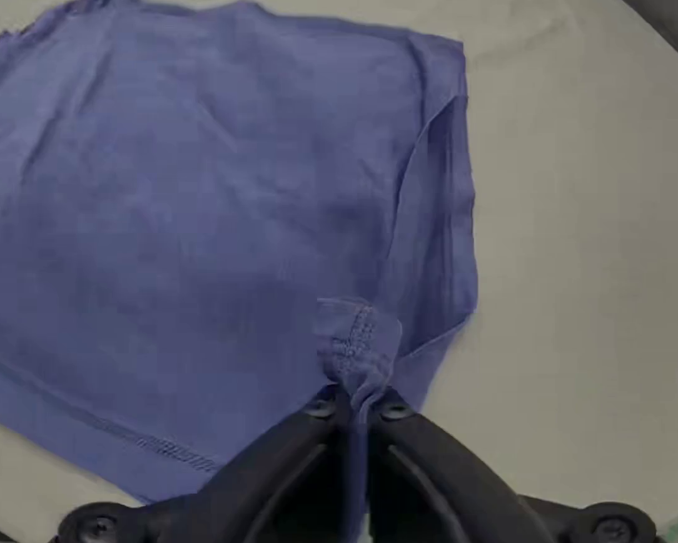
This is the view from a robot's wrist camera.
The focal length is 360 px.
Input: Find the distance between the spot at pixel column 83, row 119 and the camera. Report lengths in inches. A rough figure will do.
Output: 8
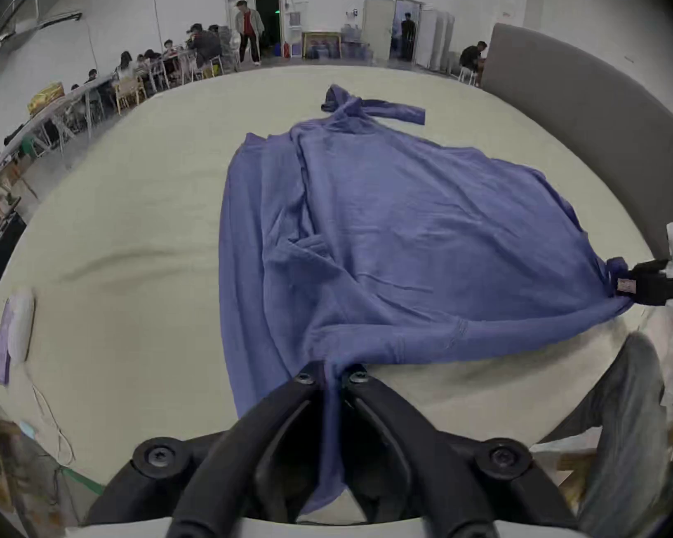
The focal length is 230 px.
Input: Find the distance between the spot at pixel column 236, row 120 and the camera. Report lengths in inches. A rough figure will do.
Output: 16
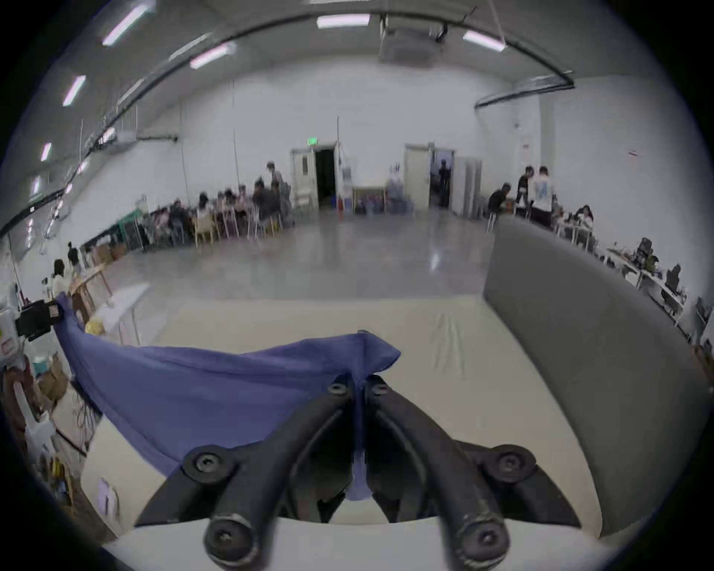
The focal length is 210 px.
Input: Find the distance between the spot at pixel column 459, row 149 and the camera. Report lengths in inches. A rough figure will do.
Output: 210
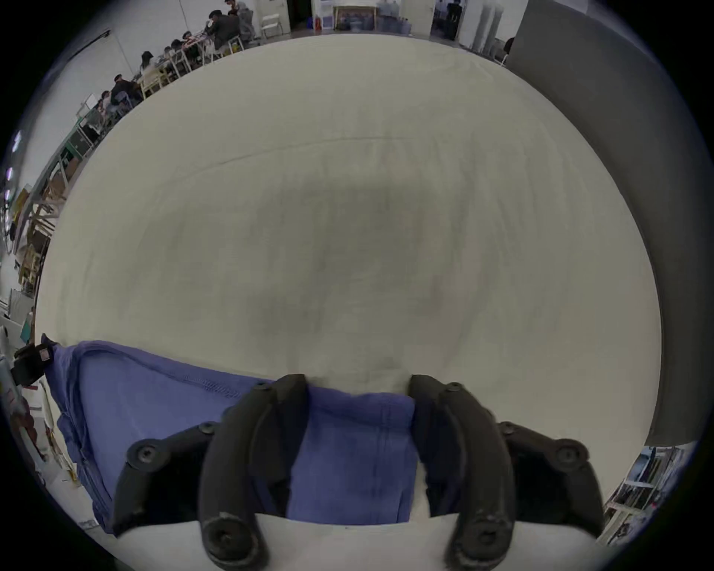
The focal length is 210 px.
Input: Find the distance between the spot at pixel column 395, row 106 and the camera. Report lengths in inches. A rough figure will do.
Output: 15
